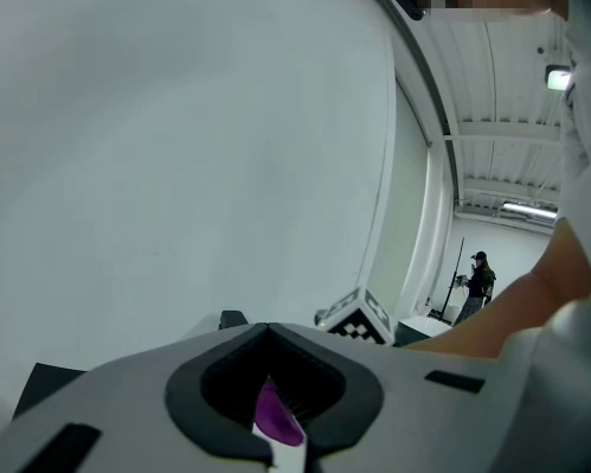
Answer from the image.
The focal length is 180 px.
[INFO] depth to the surface at [241, 101]: 28.4 cm
[INFO] closest between the surface at [334, 110] and the surface at [270, 101]: the surface at [270, 101]
[INFO] sensor-to-surface at [364, 158] distance: 58.9 cm
[INFO] the surface at [140, 349] range from camera: 22.6 cm
[INFO] the surface at [410, 311] distance from viewpoint: 206.5 cm
